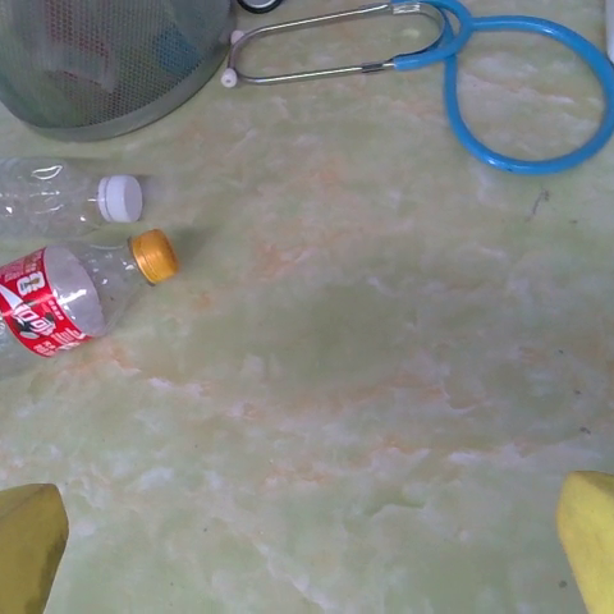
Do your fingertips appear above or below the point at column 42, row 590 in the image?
Above.
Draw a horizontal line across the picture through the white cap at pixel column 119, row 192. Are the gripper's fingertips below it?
Yes.
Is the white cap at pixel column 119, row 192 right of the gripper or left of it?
Left.
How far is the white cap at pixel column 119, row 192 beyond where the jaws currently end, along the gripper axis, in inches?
10.3 in.
